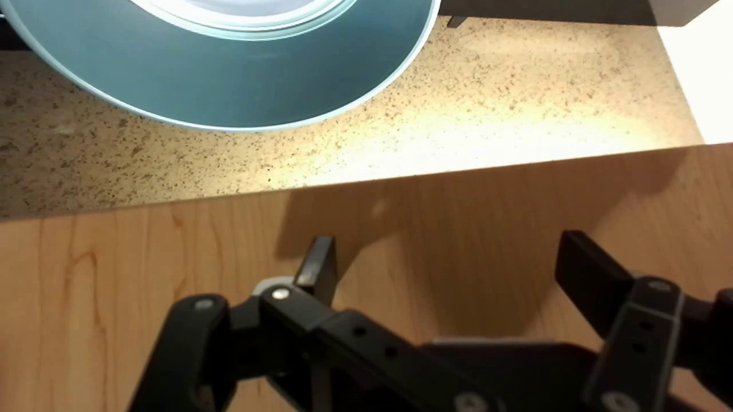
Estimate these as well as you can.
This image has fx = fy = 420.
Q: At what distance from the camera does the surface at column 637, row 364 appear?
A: 0.080 m
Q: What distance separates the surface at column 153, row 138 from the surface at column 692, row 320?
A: 0.535 m
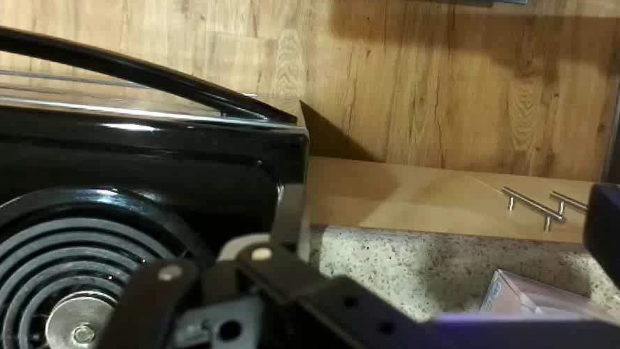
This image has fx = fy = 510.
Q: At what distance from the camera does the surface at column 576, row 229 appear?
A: 0.674 m
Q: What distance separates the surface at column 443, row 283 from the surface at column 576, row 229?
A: 0.299 m
